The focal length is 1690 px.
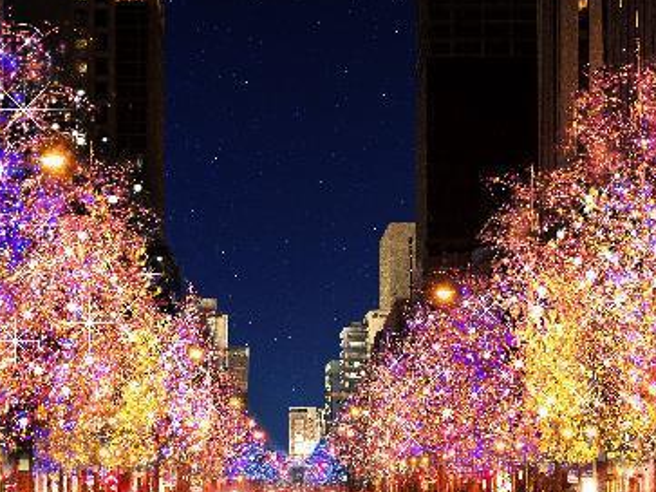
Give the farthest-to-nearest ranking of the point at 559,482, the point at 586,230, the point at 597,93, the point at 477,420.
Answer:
the point at 477,420, the point at 559,482, the point at 586,230, the point at 597,93

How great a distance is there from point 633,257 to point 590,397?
11.7 meters

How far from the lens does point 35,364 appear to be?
42.6m

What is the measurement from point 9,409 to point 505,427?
27.8 m

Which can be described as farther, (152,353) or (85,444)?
(152,353)

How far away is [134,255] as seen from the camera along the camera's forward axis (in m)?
63.3

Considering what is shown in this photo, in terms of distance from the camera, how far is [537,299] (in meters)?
62.7

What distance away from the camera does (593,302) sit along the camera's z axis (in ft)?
154

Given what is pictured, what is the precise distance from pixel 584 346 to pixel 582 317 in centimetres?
127

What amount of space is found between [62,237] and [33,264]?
5826 mm

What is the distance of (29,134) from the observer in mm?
46595

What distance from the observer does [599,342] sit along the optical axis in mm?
47686

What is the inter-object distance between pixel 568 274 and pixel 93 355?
15.7 metres

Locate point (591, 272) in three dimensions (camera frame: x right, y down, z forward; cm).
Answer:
(736, 73, 4729)

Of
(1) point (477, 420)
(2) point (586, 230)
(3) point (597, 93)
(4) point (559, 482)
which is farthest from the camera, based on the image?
(1) point (477, 420)

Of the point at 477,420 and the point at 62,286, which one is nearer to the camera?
the point at 62,286

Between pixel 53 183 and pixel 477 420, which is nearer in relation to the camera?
pixel 53 183

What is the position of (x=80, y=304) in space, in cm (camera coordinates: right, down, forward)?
(-727, 172, 4959)

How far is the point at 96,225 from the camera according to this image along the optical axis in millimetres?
54063

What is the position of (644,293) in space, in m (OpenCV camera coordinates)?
(7.53, 1.14, 40.35)

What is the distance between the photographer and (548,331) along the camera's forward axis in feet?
194

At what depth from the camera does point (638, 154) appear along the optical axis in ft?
143

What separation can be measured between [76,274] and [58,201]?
3.19 meters
